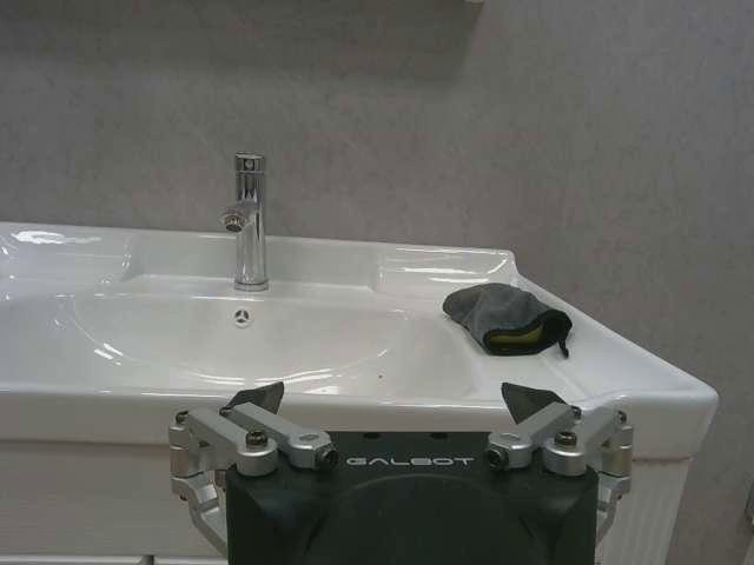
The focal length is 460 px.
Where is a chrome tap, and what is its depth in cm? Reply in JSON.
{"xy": [242, 218], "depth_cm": 55.0}
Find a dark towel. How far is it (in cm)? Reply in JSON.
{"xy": [503, 317], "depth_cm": 48.7}
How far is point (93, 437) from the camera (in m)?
0.298
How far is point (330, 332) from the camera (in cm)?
63.4
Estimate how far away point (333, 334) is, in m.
0.634
